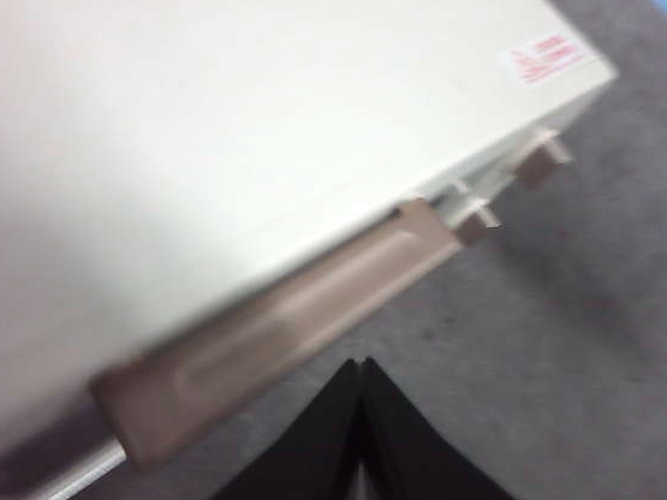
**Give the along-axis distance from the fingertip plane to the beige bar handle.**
5.0 cm.

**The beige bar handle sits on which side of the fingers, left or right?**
Left.

